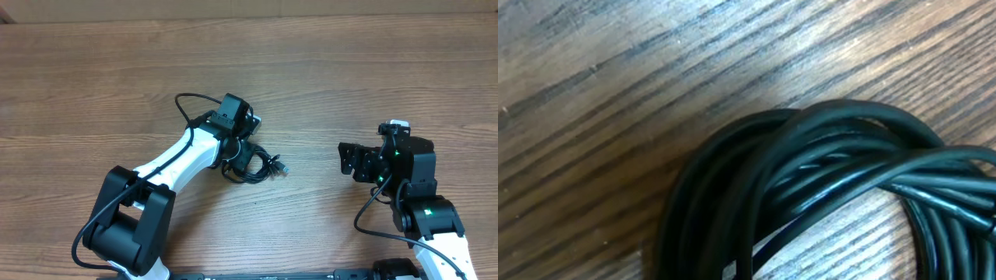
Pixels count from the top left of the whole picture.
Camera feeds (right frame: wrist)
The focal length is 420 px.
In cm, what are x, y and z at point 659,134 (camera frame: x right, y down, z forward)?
(-2.3, -0.1, 10.9)

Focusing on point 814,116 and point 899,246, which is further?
point 899,246

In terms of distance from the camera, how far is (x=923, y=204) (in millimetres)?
110

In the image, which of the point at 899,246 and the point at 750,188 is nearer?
the point at 750,188

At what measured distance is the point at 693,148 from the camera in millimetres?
110

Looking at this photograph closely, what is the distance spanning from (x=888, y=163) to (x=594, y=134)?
0.074 metres

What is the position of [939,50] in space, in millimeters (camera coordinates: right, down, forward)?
(54, -25, 117)

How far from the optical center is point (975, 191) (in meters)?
0.101

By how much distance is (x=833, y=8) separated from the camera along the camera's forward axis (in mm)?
111

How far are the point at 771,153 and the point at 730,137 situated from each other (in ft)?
0.045

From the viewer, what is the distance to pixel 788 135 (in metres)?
0.096

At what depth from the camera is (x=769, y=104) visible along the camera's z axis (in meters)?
0.112

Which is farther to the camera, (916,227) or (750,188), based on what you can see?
(916,227)

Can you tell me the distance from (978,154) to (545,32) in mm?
111

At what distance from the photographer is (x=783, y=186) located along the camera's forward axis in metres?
0.102

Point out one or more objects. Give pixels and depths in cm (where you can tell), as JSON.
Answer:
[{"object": "cables", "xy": [715, 215]}, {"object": "table", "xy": [524, 62], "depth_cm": 10.2}]

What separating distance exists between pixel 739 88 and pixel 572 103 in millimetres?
43

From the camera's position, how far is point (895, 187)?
10.7cm
